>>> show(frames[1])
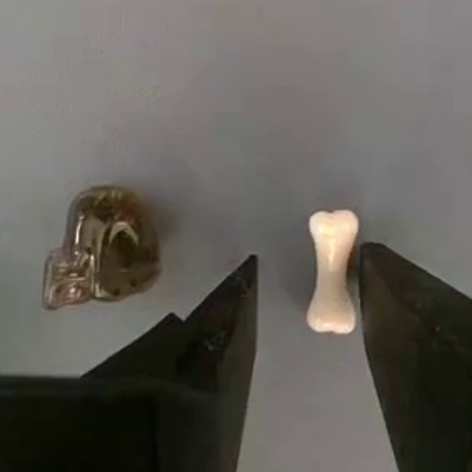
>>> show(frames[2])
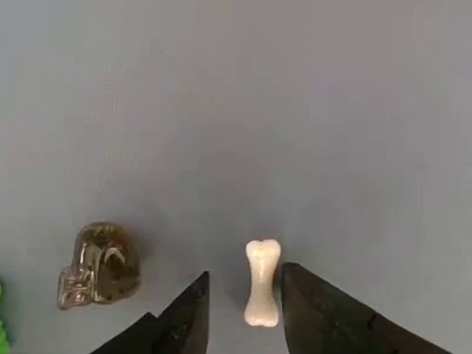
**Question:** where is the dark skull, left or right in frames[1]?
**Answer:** left

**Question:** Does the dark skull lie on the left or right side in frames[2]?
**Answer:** left

